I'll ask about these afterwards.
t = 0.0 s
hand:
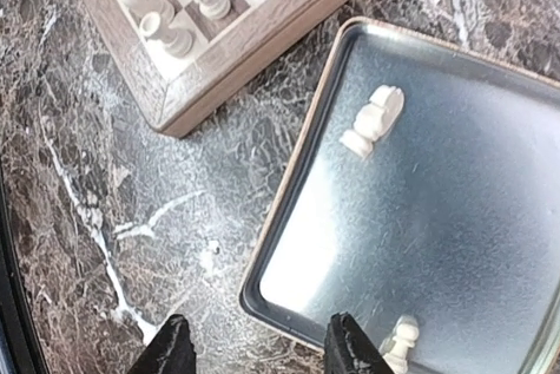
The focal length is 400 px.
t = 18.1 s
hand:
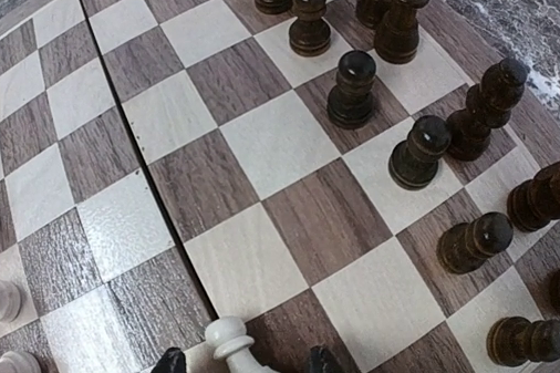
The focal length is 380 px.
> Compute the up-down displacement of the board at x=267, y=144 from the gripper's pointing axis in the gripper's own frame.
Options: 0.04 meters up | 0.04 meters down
0.04 meters up
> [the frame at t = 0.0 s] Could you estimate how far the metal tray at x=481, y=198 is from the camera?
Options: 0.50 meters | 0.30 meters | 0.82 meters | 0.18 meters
0.18 meters
